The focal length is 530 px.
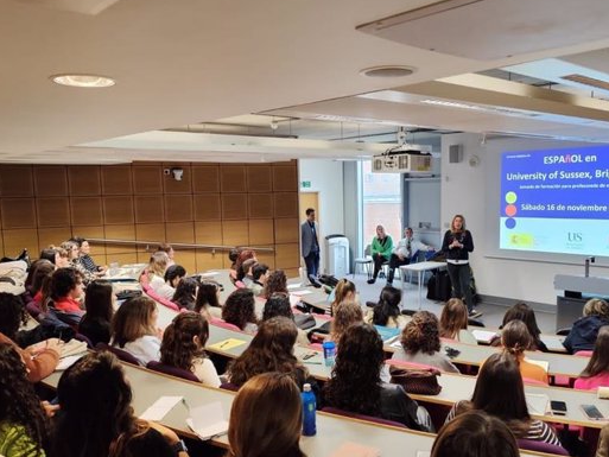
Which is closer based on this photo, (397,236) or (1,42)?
(1,42)

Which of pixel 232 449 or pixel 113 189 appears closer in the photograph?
pixel 232 449

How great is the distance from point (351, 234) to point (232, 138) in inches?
270

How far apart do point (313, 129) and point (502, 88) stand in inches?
282

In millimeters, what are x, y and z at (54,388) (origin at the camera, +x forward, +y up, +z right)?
(3057, -916, -1425)

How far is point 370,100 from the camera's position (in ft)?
13.0

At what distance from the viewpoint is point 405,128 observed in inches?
422

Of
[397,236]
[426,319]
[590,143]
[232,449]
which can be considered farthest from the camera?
[397,236]

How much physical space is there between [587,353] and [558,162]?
5520 millimetres

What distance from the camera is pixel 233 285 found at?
7.62 meters

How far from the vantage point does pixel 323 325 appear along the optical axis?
5209 millimetres

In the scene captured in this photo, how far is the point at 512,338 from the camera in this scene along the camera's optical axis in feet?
11.4

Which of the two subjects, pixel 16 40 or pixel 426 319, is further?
pixel 426 319

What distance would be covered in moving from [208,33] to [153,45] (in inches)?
9.8

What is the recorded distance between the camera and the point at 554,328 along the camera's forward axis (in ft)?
26.9

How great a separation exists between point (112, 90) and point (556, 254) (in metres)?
8.16

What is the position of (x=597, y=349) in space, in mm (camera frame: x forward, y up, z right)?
(3259, -766, 1856)

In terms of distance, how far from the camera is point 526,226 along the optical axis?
9.23 m

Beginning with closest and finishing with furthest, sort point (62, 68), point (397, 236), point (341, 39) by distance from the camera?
1. point (341, 39)
2. point (62, 68)
3. point (397, 236)

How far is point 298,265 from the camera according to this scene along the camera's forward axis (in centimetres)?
1267

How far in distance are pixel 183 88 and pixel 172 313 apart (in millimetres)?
3197

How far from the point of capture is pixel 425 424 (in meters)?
2.68

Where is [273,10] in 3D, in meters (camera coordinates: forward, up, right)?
(1.54, 0.62, -0.09)
